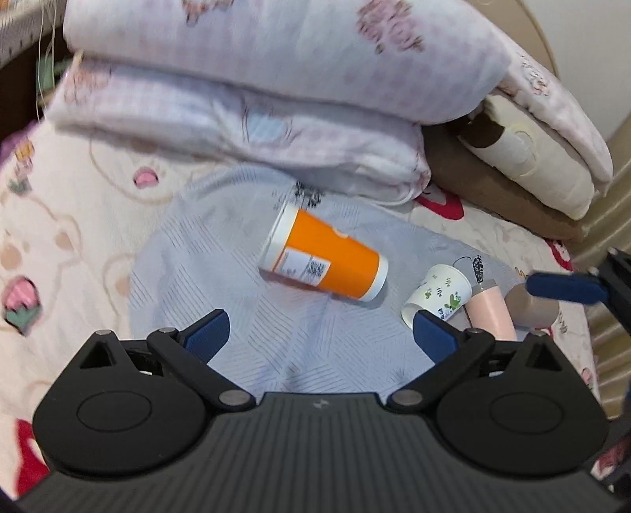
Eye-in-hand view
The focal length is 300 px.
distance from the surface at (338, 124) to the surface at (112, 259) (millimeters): 336
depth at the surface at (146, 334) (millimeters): 243
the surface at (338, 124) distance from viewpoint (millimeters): 376
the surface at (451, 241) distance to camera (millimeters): 481
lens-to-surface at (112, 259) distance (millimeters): 280
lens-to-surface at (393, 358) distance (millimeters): 326
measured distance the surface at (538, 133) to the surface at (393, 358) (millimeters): 521
